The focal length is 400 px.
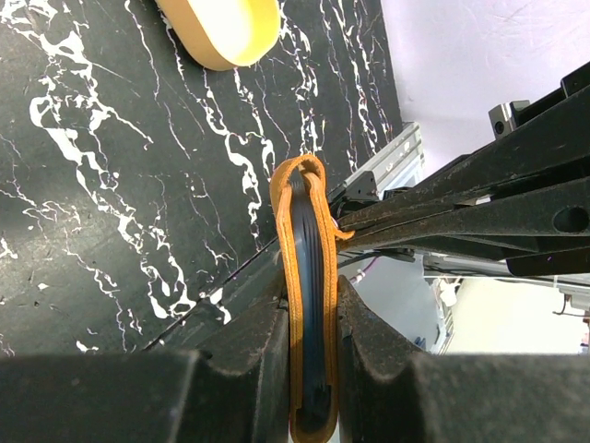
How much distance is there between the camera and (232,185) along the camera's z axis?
0.42 m

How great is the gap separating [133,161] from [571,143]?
1.037ft

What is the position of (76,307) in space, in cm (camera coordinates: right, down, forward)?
(-16.8, 6.6, 31.5)

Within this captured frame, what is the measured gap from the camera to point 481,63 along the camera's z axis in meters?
0.61

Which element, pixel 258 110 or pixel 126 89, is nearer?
pixel 126 89

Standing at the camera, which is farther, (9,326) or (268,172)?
(268,172)

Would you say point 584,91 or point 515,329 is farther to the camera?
point 515,329

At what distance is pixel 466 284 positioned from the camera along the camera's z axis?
3.21 meters

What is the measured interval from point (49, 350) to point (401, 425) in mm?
31

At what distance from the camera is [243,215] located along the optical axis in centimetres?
43.8

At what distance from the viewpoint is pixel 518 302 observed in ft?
9.51

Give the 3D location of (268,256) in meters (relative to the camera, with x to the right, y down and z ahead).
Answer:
(-0.030, 0.041, 0.474)

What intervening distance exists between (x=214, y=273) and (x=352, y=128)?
0.31 m

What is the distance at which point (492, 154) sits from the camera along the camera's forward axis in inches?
5.04

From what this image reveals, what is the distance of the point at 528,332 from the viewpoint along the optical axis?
2.67 metres

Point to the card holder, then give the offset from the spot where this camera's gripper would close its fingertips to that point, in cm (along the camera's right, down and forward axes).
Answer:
(307, 268), offset (-0.4, -0.6, -4.0)

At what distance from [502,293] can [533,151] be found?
3341 mm

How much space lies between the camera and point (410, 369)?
0.106 feet
